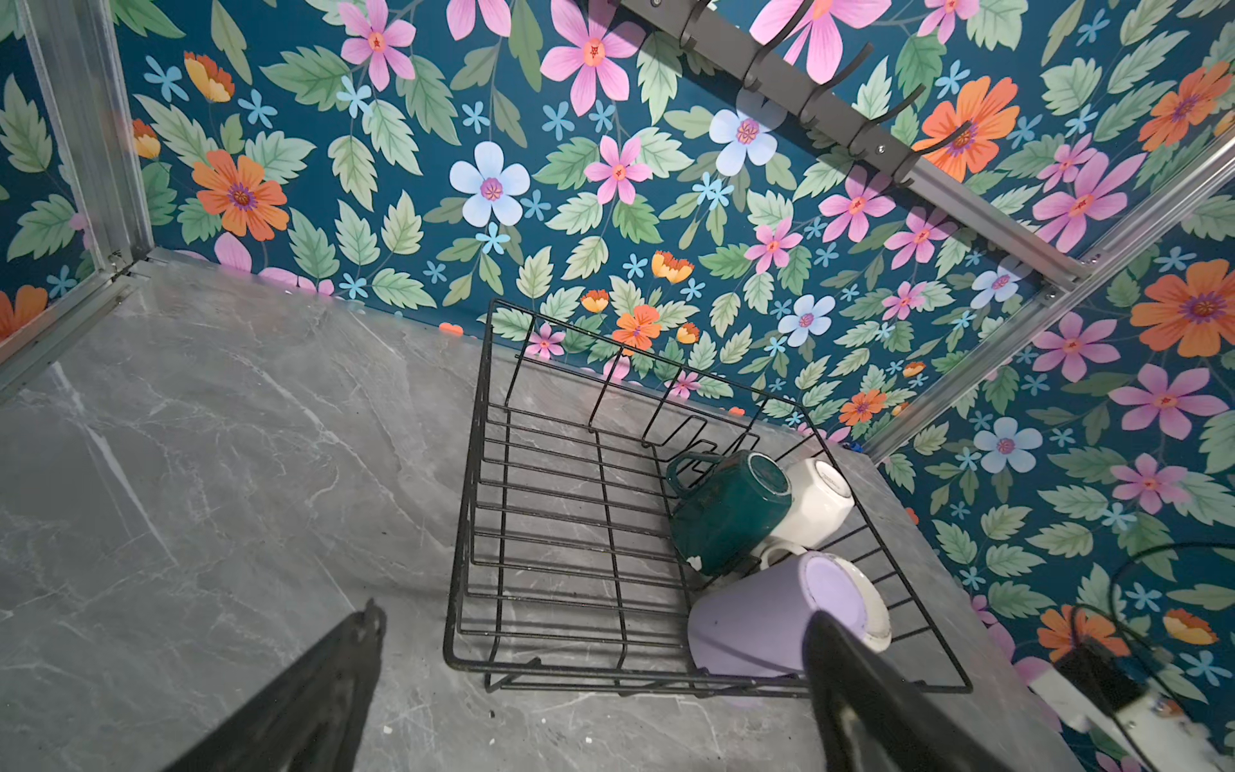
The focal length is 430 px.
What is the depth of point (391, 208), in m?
0.496
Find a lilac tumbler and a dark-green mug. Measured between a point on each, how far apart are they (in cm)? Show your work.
Lilac tumbler: at (748, 623), depth ≈ 33.7 cm
Dark-green mug: at (735, 505), depth ≈ 39.9 cm
Offset across the image ≈ 7.1 cm
Depth offset = 39.9 − 33.7 = 6.2 cm
Total distance = √(offset across the image² + depth offset²) = √(7.1² + 6.2²) = 9.4 cm
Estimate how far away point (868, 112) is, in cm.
48.9
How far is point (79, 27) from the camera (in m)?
0.363
